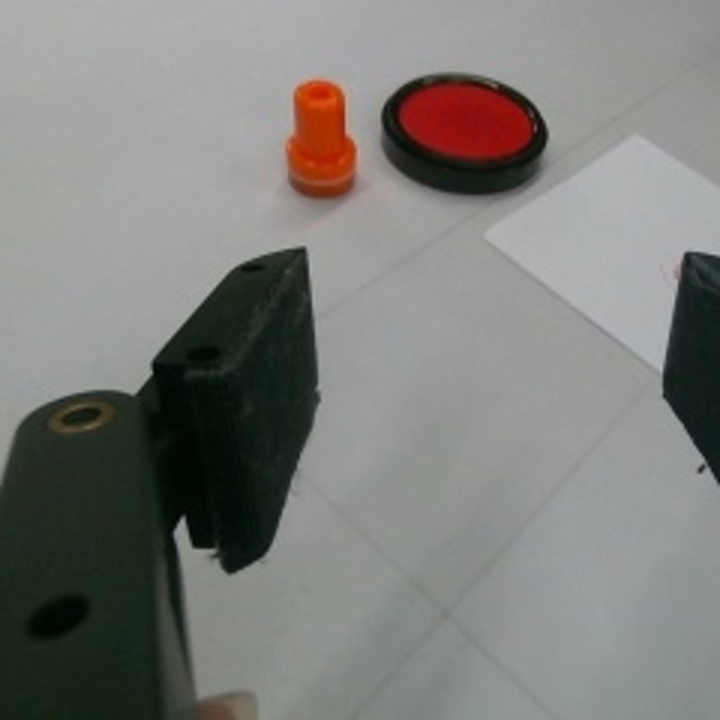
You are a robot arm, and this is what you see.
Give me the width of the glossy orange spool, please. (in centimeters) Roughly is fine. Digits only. 2
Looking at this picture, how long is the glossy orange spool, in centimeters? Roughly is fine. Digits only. 4
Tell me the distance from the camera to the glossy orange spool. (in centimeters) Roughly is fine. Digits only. 23
